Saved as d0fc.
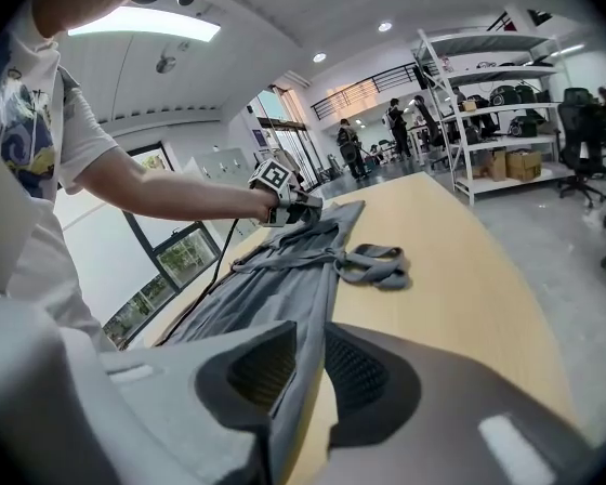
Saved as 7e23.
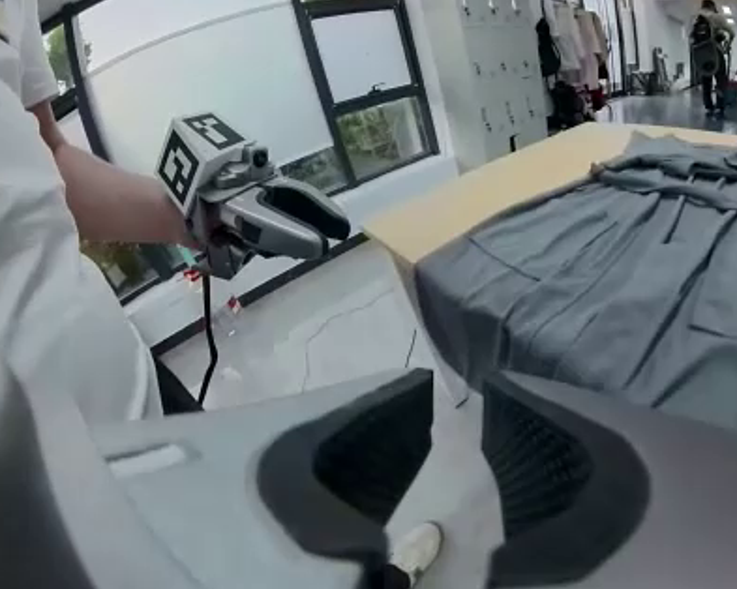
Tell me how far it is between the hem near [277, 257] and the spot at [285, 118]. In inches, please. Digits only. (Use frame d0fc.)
259.2
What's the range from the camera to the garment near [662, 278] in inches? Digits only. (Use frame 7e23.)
7.2
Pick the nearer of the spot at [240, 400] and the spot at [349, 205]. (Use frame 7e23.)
spot at [240, 400]
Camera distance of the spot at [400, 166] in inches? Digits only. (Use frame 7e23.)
98.3
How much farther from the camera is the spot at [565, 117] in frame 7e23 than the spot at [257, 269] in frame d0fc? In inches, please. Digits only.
71.9
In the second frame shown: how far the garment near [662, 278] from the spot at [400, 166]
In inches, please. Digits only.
102.7
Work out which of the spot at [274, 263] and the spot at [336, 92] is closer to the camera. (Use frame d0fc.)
spot at [274, 263]
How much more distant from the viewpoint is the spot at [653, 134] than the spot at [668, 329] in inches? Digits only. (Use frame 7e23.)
12.4
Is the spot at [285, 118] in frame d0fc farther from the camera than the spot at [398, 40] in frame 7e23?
Yes.
